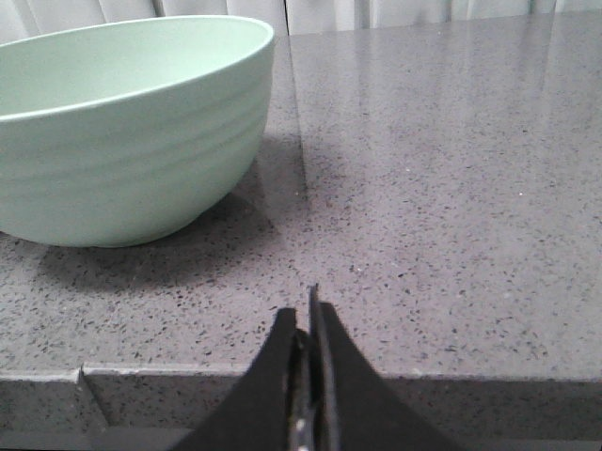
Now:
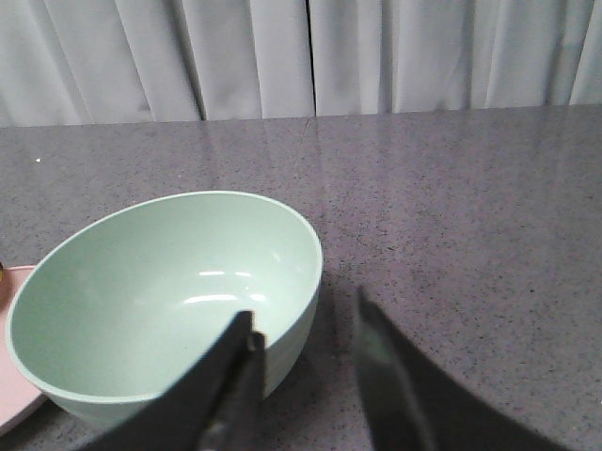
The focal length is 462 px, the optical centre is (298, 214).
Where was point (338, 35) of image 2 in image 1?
out of view
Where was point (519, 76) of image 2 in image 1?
out of view
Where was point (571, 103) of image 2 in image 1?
[557, 11]
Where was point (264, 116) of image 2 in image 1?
hidden
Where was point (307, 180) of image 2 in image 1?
[276, 78]
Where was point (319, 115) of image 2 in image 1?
[292, 34]
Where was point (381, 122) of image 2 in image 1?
[356, 36]
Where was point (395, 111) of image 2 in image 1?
[372, 26]
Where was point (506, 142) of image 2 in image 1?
[490, 40]
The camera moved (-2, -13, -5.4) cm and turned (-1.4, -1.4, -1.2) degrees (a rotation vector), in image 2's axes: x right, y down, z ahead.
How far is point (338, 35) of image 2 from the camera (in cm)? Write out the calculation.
Match in image 1: out of view, so can't triangulate
Estimated depth ≈ 69.4 cm
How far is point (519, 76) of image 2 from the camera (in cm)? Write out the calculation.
Match in image 1: out of view, so can't triangulate
Estimated depth ≈ 69.3 cm
